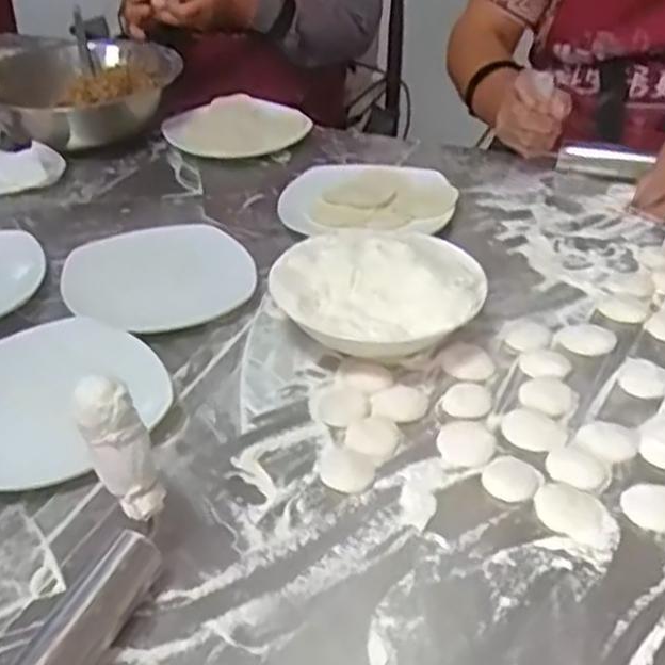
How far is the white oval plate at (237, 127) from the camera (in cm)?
109.4
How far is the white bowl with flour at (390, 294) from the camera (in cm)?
68.2
